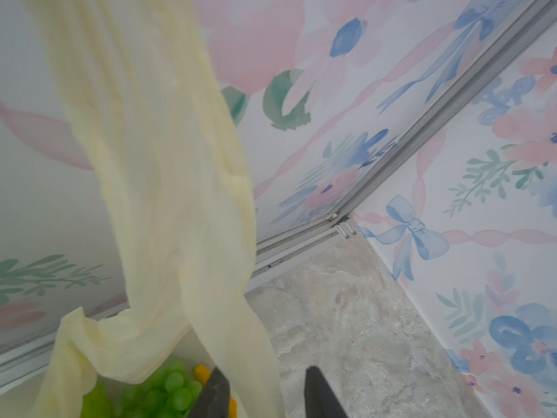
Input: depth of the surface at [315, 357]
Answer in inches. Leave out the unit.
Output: 15.7
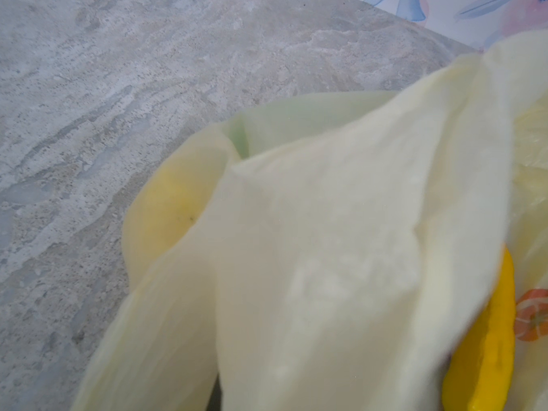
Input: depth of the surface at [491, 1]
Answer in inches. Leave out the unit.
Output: 19.4
